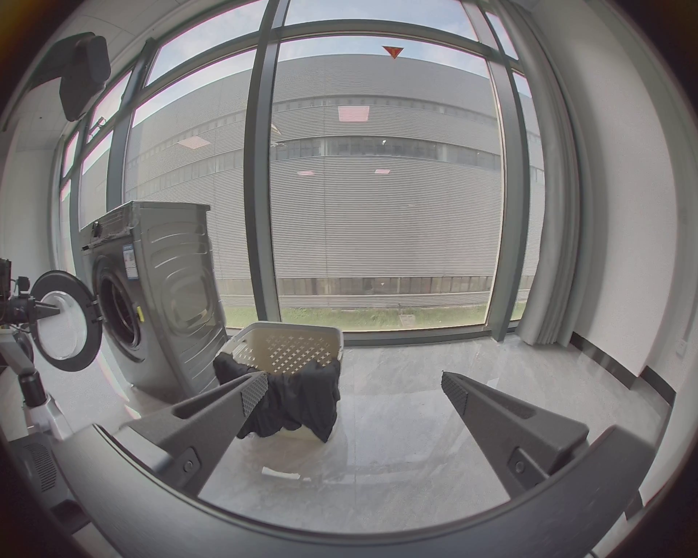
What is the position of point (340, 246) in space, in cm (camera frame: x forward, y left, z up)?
(102.5, 4.6, 18.0)

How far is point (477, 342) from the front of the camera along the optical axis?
3.504 feet

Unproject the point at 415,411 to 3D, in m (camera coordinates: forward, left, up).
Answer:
(0.647, -0.269, -0.539)

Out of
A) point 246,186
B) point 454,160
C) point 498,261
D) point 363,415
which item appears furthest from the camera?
point 498,261

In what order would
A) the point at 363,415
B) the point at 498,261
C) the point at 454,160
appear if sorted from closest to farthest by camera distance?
the point at 363,415, the point at 454,160, the point at 498,261

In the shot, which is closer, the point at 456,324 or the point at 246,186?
the point at 246,186

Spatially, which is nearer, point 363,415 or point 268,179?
point 363,415

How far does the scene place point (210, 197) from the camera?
0.92 metres

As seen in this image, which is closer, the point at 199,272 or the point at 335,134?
the point at 199,272

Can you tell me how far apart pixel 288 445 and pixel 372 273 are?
35.49 inches

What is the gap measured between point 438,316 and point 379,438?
836mm

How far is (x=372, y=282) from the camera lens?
1084mm

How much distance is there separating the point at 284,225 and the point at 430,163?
881 mm

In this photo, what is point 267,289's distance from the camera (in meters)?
0.98

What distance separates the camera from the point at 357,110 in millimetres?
797

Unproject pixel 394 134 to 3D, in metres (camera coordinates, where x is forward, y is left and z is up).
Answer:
(0.842, -0.242, 0.771)

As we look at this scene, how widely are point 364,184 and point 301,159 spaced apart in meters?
0.36

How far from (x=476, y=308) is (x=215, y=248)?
1.74 metres

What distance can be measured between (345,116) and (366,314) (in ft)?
3.73

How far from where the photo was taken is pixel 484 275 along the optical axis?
1.08m

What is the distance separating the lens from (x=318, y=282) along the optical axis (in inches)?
42.62

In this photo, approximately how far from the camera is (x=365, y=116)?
0.81m

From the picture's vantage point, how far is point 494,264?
3.458ft
